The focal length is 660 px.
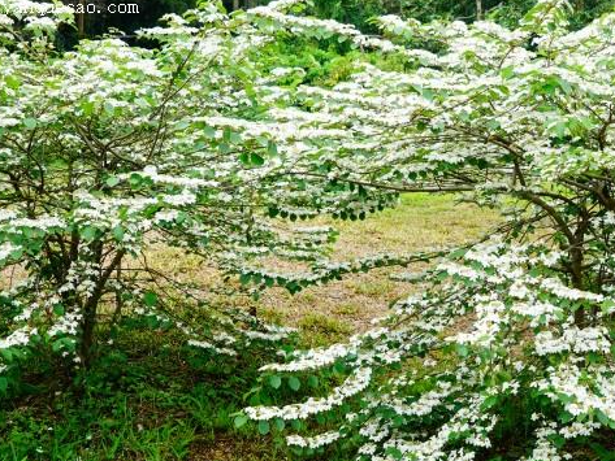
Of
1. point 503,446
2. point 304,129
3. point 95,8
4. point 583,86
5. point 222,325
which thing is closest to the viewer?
point 583,86

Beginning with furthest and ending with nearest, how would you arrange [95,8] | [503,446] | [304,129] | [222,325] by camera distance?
1. [95,8]
2. [222,325]
3. [503,446]
4. [304,129]

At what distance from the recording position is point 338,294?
6.84m

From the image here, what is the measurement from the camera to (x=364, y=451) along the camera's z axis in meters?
3.27

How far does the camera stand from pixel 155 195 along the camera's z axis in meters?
3.08

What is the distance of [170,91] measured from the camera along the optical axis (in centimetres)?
330

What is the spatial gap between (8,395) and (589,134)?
358 centimetres

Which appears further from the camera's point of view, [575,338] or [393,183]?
[393,183]

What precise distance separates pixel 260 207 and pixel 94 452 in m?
1.66

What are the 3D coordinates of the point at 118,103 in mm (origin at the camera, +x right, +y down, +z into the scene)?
(-792, -537, 2822)

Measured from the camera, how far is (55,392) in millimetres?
4100

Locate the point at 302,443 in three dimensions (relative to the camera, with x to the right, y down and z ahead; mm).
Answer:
(-25, 1044, 3240)

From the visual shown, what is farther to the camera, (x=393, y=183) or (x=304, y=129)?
(x=393, y=183)

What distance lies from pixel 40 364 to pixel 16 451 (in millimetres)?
885

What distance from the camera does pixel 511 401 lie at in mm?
3746

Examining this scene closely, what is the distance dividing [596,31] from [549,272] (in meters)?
1.14

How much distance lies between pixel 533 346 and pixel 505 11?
57.8 feet

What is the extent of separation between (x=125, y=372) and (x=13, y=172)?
1.47 meters

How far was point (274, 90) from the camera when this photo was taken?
3.77m

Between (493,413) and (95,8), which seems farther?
(95,8)

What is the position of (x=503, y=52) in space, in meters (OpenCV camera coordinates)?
(0.92, -0.83, 3.05)

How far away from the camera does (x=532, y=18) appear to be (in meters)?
2.73

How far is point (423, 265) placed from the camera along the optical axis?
762cm
